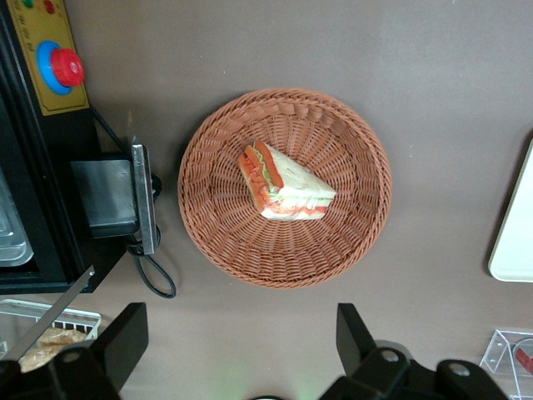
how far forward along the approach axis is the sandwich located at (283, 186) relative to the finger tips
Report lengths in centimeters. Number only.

20.1

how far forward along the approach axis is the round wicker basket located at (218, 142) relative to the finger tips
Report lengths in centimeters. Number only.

30.5

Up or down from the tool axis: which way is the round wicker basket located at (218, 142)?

up

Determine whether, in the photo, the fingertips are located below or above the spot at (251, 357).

Above

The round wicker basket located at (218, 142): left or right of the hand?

left

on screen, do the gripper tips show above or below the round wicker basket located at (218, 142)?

Below

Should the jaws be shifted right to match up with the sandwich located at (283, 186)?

Yes

